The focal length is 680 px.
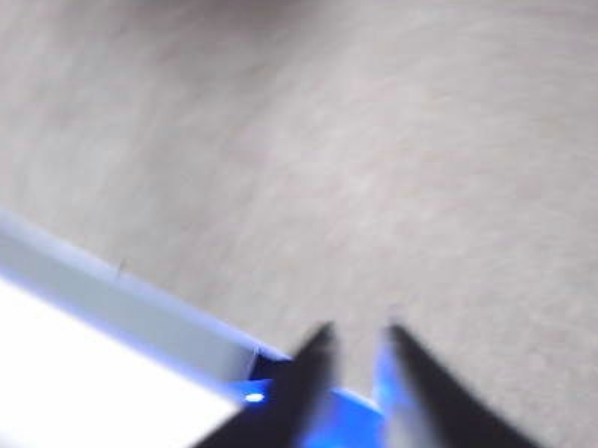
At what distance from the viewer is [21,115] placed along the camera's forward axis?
50.5 cm

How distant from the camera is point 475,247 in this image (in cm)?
35.6

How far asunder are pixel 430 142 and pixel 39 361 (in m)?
0.314

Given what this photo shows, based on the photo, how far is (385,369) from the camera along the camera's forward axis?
11.8 centimetres

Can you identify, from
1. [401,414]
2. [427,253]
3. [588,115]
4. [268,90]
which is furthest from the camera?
[268,90]

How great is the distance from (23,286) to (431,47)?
1.087 feet

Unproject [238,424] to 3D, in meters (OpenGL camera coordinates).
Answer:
(-0.008, -0.026, -0.091)

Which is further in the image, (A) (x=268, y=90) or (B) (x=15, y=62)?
(B) (x=15, y=62)

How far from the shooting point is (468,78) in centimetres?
36.3

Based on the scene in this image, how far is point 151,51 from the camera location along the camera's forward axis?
45.8 cm

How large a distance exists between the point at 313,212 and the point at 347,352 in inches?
3.28

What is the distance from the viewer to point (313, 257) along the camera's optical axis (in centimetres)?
39.8

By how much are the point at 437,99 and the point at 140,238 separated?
0.698 ft

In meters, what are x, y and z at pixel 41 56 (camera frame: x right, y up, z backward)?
(-0.182, 0.120, -0.500)

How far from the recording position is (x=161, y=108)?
1.482 feet

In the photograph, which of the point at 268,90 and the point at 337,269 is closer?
the point at 337,269

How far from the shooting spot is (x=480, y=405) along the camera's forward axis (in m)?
0.096

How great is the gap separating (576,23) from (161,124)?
0.261m

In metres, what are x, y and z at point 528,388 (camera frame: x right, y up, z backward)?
(0.117, -0.084, -0.340)

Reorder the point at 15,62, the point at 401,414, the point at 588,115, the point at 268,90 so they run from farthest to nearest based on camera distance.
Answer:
the point at 15,62, the point at 268,90, the point at 588,115, the point at 401,414

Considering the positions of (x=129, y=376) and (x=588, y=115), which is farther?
(x=129, y=376)

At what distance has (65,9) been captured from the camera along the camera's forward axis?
493 millimetres

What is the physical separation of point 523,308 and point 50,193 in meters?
0.329
